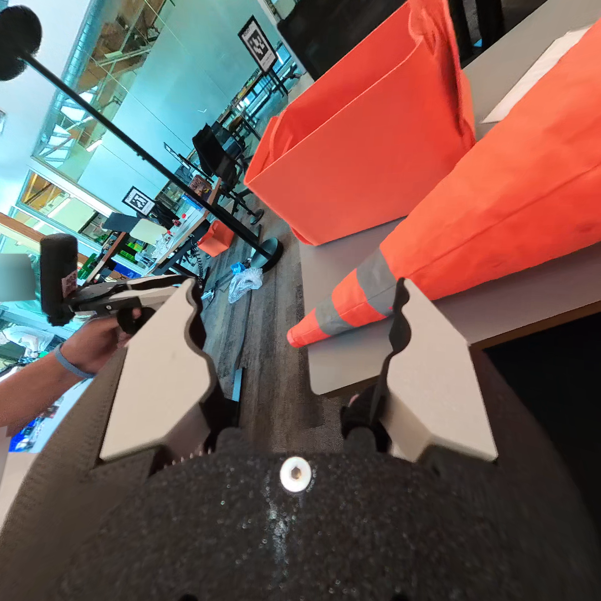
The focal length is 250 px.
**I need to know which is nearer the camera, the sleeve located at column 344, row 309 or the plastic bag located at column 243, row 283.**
the sleeve

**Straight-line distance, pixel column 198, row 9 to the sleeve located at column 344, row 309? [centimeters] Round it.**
414 centimeters

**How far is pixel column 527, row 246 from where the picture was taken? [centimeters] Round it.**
28 centimeters

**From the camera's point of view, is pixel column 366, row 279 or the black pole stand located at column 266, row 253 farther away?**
the black pole stand located at column 266, row 253

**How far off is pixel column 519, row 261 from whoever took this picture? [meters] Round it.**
0.30 meters

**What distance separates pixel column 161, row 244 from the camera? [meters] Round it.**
2.65 meters

